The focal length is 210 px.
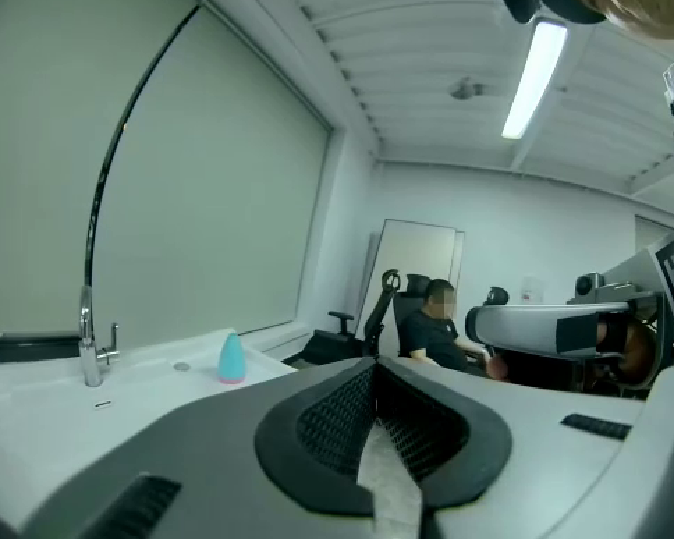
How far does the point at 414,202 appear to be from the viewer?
105.08 inches

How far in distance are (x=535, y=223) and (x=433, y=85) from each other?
6.800 feet

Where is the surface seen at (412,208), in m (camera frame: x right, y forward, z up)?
(1.033, 2.677, 0.841)

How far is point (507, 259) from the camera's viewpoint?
2091 millimetres

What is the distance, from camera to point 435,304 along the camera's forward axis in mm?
1358

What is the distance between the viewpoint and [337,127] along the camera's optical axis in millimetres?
2129

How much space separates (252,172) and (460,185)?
2.503m

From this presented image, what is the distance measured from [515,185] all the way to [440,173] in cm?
105.5

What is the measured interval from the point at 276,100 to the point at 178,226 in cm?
129.4

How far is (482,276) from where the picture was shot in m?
2.229

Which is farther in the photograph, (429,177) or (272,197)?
(429,177)

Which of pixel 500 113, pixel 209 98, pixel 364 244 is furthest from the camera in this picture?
pixel 364 244

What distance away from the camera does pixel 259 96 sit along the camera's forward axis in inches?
53.32

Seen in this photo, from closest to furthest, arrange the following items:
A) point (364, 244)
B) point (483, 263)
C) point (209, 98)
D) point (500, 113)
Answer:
point (209, 98)
point (500, 113)
point (483, 263)
point (364, 244)

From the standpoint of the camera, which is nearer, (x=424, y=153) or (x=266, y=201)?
(x=266, y=201)

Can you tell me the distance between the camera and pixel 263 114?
1449 mm

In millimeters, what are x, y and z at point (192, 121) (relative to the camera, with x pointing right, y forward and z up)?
(-949, 1044, 900)

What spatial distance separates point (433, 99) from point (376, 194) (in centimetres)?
150.9

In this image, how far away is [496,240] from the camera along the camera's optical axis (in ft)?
7.097

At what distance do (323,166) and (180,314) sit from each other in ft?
6.455

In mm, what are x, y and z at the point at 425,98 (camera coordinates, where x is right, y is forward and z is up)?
(860, 1630, 1762)

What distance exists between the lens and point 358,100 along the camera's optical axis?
78.10 inches

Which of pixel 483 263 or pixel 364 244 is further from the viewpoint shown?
pixel 364 244
